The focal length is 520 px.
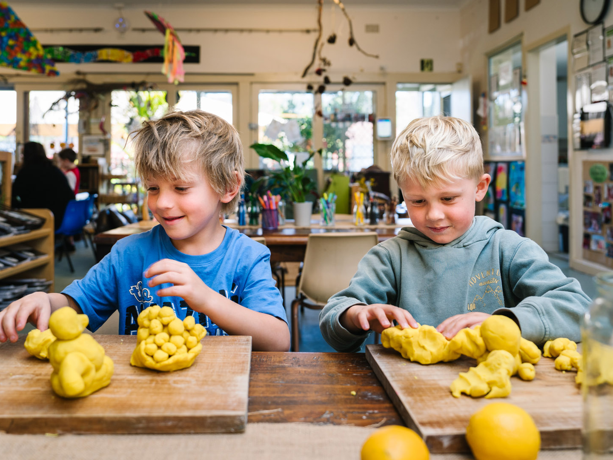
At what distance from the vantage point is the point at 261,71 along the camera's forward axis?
7.65 meters

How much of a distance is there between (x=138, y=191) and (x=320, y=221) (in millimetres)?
2365

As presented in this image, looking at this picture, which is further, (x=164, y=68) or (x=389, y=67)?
(x=389, y=67)

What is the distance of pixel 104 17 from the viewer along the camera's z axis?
762 centimetres

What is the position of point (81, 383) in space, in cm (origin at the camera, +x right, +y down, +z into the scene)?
(-24, 17, 57)

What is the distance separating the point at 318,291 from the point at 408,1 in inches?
246

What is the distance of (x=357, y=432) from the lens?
55 cm

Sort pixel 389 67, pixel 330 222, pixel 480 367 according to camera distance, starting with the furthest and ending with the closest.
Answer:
pixel 389 67 → pixel 330 222 → pixel 480 367

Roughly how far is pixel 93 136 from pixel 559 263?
654cm

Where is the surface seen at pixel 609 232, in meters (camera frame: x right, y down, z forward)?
(2.55, 0.02, 4.32)

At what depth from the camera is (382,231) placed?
2585 mm

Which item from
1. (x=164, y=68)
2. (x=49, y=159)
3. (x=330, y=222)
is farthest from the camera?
(x=49, y=159)

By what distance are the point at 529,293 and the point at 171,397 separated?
69cm

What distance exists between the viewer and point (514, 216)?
19.8 ft

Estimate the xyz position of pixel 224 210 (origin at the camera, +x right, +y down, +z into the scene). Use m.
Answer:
(-0.19, -0.05, 1.23)

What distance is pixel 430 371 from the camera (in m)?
0.68

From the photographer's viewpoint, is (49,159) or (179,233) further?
(49,159)

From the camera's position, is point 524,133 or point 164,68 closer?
point 164,68

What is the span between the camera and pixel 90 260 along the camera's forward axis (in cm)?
575

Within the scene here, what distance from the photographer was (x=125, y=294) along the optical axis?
1.13m

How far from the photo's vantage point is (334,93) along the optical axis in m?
7.68

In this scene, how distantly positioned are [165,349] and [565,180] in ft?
20.2

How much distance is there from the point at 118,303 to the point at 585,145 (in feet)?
14.8
